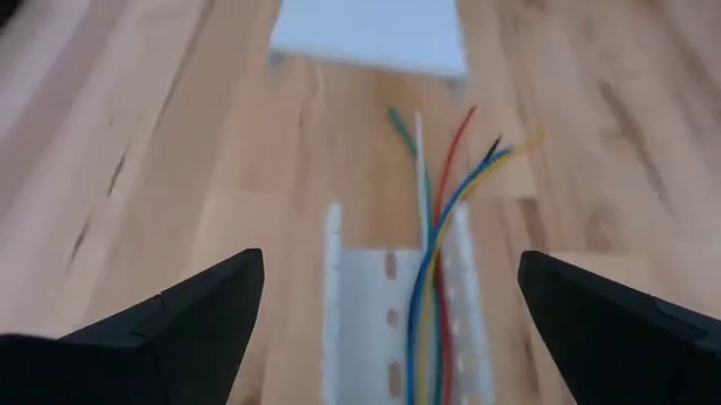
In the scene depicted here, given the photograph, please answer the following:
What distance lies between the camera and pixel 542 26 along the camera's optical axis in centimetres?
26.0

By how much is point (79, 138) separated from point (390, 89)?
18.8 centimetres

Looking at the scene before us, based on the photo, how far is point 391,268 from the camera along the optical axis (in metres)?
0.176

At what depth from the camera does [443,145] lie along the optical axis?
21.0cm

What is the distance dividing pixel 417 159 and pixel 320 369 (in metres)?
0.119

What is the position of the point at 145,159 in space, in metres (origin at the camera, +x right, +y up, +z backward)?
(-0.123, 0.026, -0.205)

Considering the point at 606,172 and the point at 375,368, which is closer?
the point at 375,368

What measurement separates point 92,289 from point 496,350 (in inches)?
7.36

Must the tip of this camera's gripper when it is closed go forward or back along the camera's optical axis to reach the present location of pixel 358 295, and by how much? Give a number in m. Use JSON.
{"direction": "forward", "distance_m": 0.060}

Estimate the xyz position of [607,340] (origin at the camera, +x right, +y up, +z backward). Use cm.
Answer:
(5.0, -2.8, -7.4)

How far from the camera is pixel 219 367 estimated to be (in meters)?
0.080

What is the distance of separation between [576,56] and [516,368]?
0.209m

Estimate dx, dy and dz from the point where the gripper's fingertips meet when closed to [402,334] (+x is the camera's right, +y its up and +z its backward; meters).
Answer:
(0.007, -0.038, -0.052)

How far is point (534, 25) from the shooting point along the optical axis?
0.261m

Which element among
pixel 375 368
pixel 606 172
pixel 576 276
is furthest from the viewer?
pixel 606 172

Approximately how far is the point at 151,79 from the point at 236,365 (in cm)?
21.7

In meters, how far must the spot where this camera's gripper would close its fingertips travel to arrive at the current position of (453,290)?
0.072

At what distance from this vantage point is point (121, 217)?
18.7 centimetres

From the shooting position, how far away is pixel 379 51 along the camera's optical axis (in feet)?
0.806

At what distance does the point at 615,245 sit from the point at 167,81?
0.277 m

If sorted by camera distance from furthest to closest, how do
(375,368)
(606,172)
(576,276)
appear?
(606,172), (375,368), (576,276)

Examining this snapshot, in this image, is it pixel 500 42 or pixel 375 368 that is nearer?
pixel 375 368

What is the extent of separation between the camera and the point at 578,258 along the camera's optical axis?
0.178 metres

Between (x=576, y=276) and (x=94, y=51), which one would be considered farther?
(x=94, y=51)

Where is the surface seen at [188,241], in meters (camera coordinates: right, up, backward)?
(-0.087, -0.018, -0.181)

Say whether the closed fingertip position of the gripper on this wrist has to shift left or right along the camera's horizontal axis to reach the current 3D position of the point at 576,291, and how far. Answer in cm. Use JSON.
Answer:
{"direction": "right", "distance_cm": 3.9}

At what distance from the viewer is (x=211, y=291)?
76mm
